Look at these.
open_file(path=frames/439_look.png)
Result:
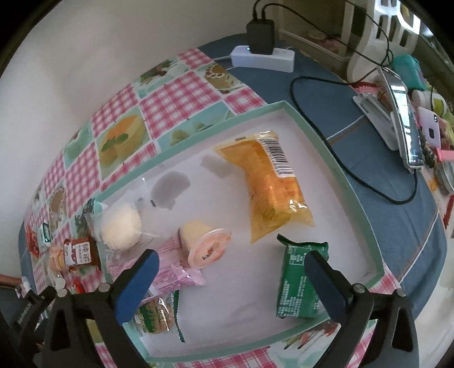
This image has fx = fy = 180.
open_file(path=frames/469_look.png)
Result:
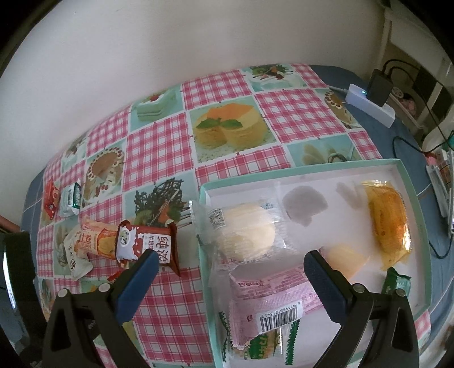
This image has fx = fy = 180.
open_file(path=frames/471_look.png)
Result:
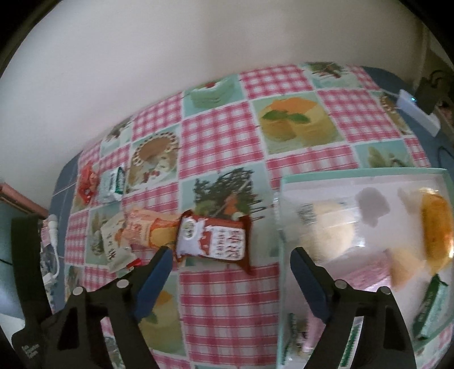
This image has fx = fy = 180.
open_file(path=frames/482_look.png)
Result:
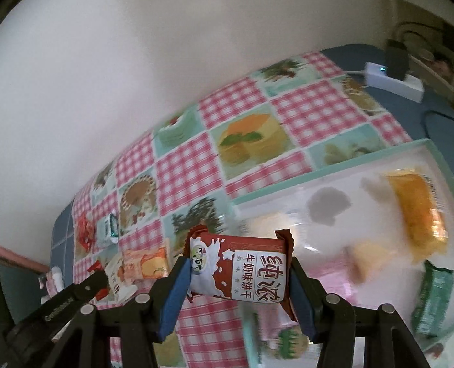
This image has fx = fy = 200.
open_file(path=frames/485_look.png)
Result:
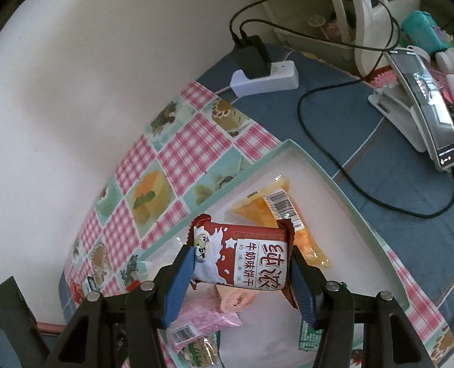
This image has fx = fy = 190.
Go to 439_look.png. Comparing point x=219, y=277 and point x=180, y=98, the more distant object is point x=180, y=98.
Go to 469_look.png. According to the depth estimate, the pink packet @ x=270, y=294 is 11.3 centimeters from the camera.
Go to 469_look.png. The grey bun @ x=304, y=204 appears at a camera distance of 18.4 centimeters.
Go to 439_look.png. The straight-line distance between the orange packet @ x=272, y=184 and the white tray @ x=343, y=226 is 9.7 centimeters.
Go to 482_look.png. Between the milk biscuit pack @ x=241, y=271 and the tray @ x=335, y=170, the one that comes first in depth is the milk biscuit pack.
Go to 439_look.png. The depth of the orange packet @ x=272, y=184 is 13.5 centimeters.
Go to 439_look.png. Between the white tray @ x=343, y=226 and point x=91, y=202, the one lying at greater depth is point x=91, y=202.
